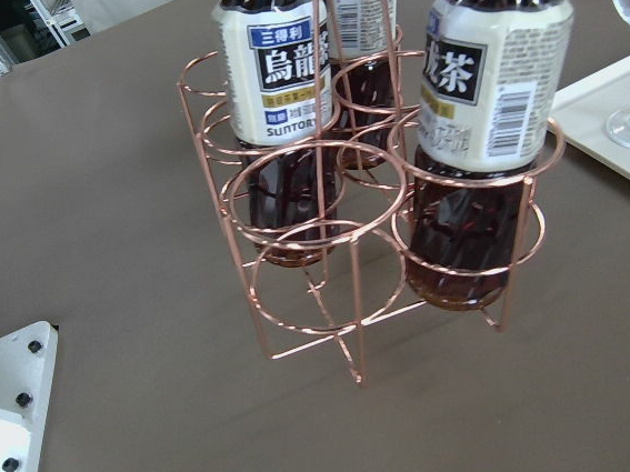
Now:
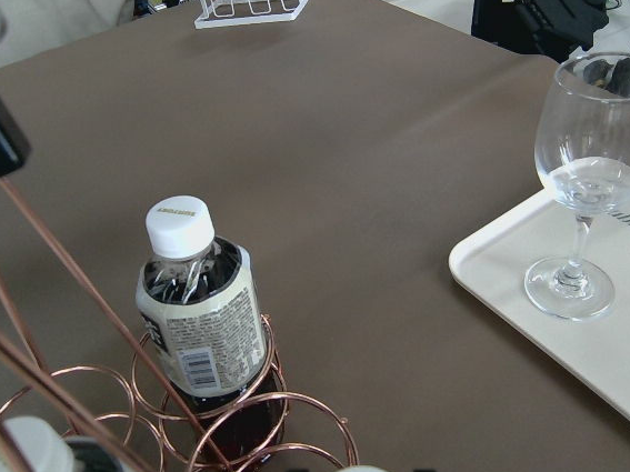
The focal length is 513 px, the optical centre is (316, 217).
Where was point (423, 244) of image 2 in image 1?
hidden
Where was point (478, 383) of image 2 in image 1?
[549, 195]
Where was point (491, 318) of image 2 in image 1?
[570, 151]
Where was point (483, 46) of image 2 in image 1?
out of view
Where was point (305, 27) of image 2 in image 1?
out of view
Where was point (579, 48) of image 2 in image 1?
out of view
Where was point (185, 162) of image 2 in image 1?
hidden
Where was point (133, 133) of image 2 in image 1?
hidden
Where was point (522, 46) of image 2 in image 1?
out of view
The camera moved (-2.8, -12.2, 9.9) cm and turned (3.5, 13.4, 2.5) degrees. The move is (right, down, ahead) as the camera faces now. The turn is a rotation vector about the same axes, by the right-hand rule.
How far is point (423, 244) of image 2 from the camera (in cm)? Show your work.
In image 1: hidden, so can't triangulate
Depth by eye ≈ 50.2 cm
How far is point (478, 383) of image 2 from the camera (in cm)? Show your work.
In image 1: (549, 195)
Lens distortion: small
Corrected for the turn = (549, 195) rotated by (-3.5, -13.4, -2.5) degrees = (415, 220)
Shift in y = 220 - 383 = -163 px
Pixels from centre = 220 - 217 = 3 px
Depth = (focal length * move down - pixels from centre * move ahead) / shift = (513 * (-12.2) - 3 * 9.9) / (-163) = (-6258.6 - 29.7) / (-163) = -6288.3 / (-163) = 38.6 cm
